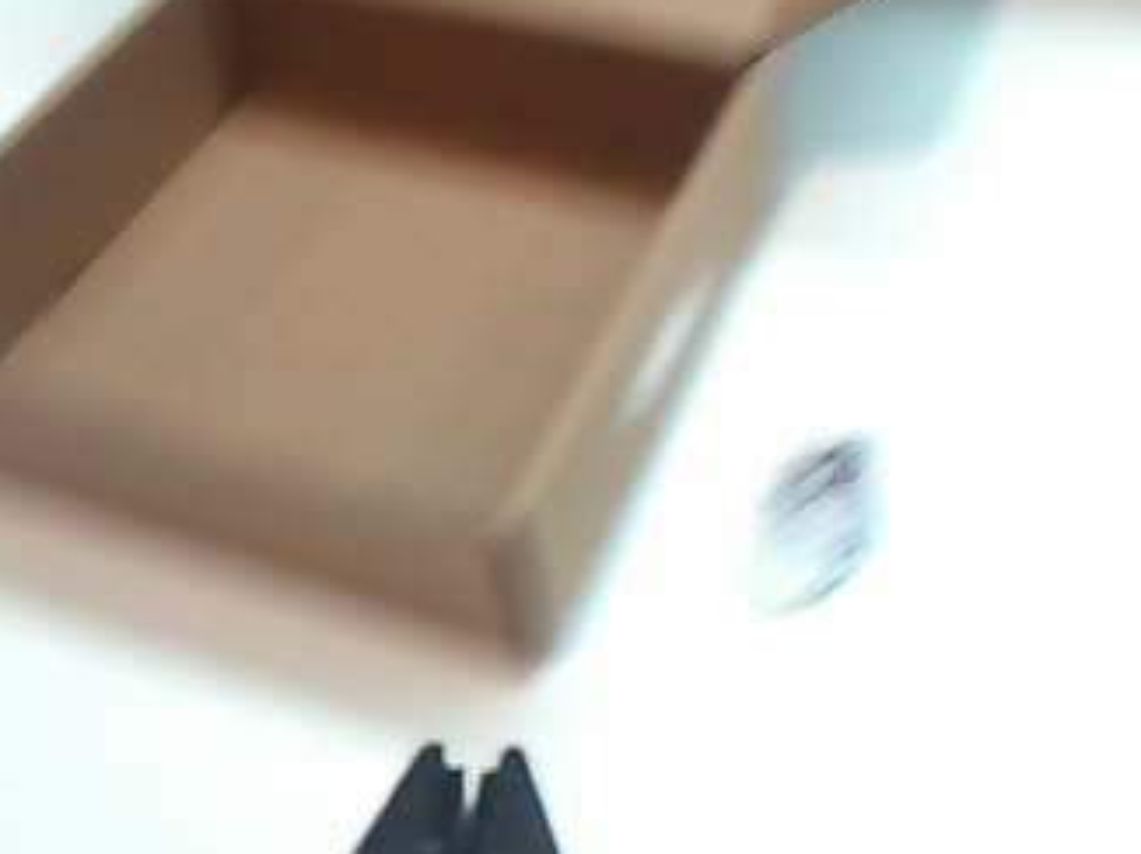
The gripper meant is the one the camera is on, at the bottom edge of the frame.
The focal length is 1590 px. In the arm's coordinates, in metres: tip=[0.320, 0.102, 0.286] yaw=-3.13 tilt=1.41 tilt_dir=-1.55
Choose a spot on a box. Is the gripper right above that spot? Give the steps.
Box: pixel (334, 313)
Going straight down, the gripper lands: below the picture
Offset right in the picture ~ -0.101 m
Offset up in the picture ~ 0.296 m
Picture right, in the arm's axes = (cos(yaw), sin(yaw)) = (cos(-3.13), sin(-3.13)) = (-1.000, -0.012)
Picture up, in the arm's axes = (-sin(yaw), cos(yaw)) = (0.012, -1.000)
Move = offset right * picture right + offset up * picture up = -0.101 * (-1.000, -0.012) + 0.296 * (0.012, -1.000) = (0.105, -0.295) m
Goal = tip + move = (0.320, 0.102) + (0.105, -0.295) = (0.425, -0.193) m
Length of the move = sqrt(0.105**2 + (-0.295)**2) = 0.313 m
Lined up (within 0.02 m)? 0.313 >= 0.02, so no
